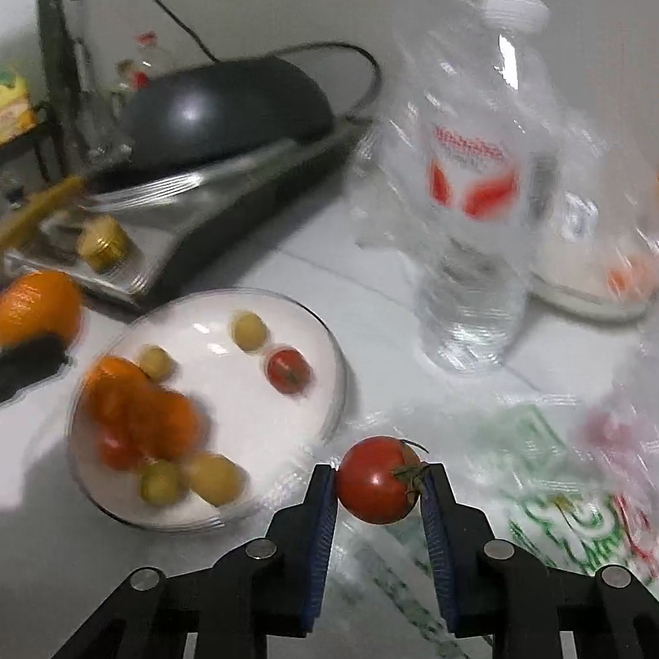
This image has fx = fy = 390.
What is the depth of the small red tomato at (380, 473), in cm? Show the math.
Physical span ≈ 2.7 cm
Endpoints: (368, 522), (390, 437)
Apparent span = √((390 - 368)² + (522 - 437)²) = 88 px
Depth = focal length × physical span / apparent span = 390 × 2.7 / 88 = 12.0 cm
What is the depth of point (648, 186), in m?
0.221
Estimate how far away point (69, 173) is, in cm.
69.5
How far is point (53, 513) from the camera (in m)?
0.173
